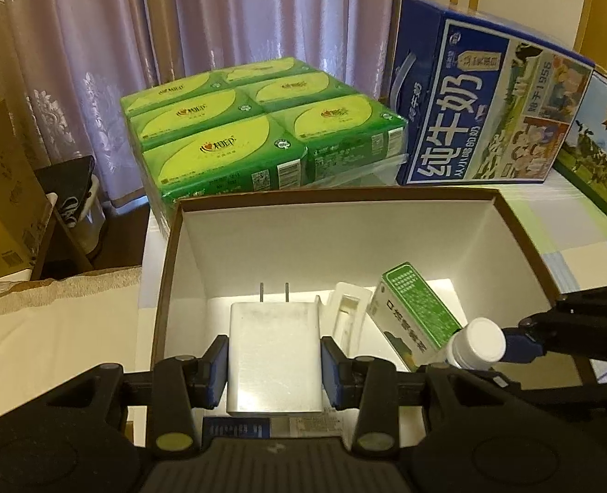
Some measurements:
(1) blue milk carton case visible?
Solution: yes
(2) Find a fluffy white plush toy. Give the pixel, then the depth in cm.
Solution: not in frame
(3) Locate a green carton with one point.
Solution: [415, 314]
